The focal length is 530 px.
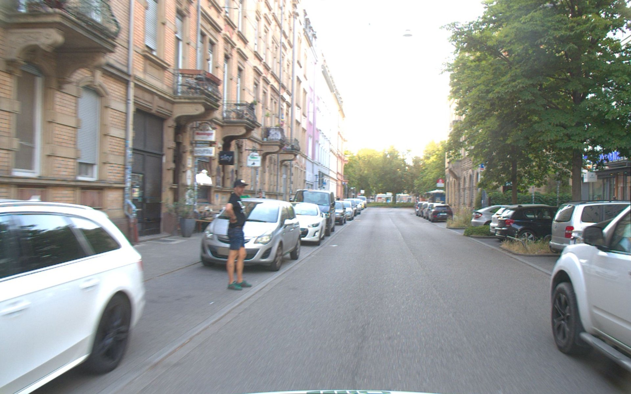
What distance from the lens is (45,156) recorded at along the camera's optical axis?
11.1 m

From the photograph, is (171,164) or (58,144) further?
(171,164)

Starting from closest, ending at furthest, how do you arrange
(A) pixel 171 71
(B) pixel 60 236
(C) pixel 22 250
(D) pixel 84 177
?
1. (C) pixel 22 250
2. (B) pixel 60 236
3. (D) pixel 84 177
4. (A) pixel 171 71

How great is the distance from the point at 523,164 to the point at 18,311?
2214 centimetres

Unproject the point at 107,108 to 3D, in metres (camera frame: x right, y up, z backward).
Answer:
(-5.39, 2.06, -13.46)

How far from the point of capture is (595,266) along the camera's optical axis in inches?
205

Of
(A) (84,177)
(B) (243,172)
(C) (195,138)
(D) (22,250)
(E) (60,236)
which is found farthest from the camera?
(B) (243,172)

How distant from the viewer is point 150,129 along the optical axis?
16491 millimetres

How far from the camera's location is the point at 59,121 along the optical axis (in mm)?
11346

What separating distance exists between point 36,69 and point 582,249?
412 inches

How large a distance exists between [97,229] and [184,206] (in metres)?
13.1

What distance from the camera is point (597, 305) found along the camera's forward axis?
16.8ft

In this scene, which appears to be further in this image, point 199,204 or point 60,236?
point 199,204

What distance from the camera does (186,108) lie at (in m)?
17.7

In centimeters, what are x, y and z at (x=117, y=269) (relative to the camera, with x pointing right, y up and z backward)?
(-177, -63, -462)

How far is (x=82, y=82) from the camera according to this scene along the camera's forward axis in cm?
1222

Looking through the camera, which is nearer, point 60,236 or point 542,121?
point 60,236

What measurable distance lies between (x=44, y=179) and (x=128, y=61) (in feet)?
15.2

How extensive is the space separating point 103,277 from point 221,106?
62.7 feet

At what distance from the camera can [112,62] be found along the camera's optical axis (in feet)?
44.1

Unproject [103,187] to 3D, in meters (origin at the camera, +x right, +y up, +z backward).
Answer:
(-5.42, 0.15, -13.24)

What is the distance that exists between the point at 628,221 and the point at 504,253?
12.9 m

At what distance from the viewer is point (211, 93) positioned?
21.0 m
